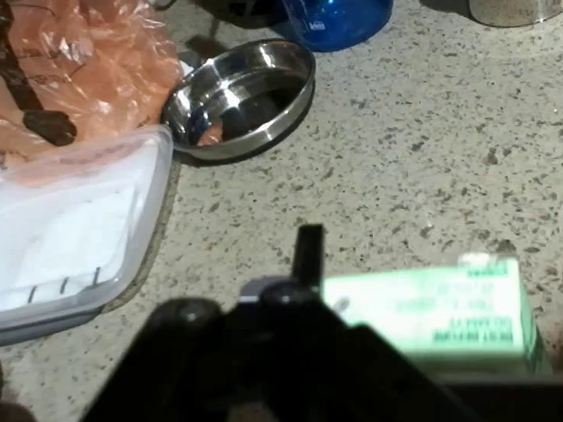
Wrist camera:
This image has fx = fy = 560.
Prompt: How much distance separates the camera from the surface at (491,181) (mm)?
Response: 301 mm

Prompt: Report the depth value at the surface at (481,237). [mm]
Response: 281 mm

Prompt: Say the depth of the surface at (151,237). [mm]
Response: 398 mm

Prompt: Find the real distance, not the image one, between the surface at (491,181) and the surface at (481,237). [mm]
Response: 38 mm

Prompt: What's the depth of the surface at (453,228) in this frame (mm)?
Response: 292 mm

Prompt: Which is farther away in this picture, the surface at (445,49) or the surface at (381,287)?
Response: the surface at (445,49)

